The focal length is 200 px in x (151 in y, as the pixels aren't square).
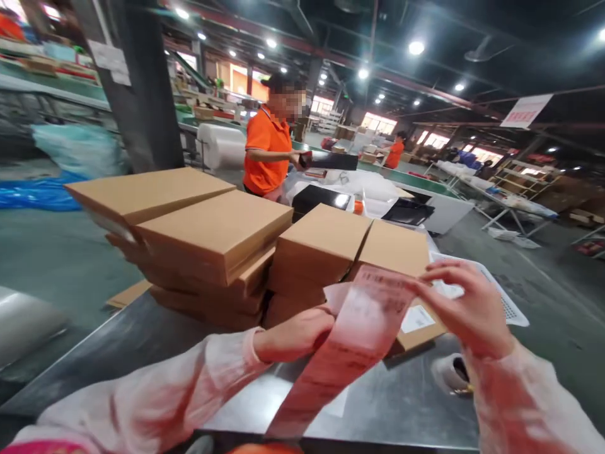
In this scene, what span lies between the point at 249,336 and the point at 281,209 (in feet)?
0.924

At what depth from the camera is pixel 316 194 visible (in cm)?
92.1

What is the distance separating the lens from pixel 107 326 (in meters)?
0.572

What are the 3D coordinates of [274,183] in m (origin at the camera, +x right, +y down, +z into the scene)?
(-0.174, -0.389, 1.410)

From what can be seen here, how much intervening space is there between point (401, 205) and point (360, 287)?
3.154ft

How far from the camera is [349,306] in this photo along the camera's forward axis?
0.232m

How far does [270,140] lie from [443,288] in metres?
1.256

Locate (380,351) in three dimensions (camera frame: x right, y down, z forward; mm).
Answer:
(93, 199, 224)

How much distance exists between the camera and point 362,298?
23.2 centimetres

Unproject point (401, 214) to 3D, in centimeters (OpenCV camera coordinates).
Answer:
(59.5, -9.9, 111.1)

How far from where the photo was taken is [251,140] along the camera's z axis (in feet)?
3.786

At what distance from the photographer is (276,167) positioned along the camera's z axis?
52.50 inches

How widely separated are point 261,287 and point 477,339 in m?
0.412

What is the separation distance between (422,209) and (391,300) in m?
1.035

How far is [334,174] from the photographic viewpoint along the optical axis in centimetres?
199.0

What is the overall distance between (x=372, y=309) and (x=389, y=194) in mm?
1596

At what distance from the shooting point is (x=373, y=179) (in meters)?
1.852

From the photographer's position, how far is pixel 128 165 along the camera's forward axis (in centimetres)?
258.6
